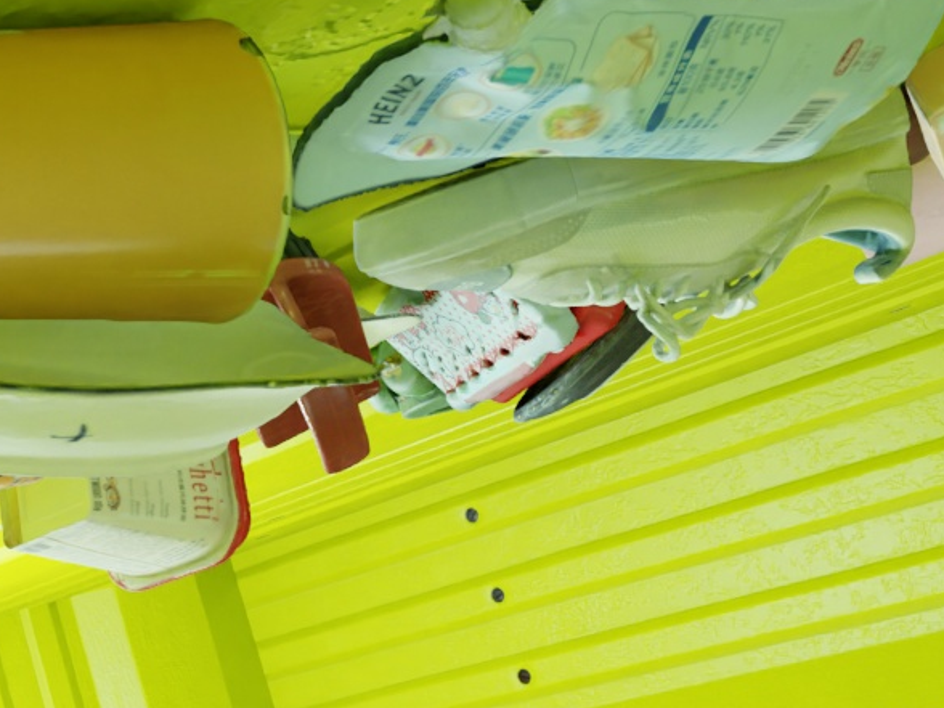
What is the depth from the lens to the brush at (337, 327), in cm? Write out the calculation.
Opposite edges: (331, 263), (325, 470)
Actual span parallel to the image plane ≈ 9.0 cm
Span in the image = √((331 - 325)² + (470 - 263)²) = 207 px
Focal length ≈ 1470 px
Distance from the camera = focal length · actual span / span in the image = 1470 · 9.0 / 207 = 63.9 cm
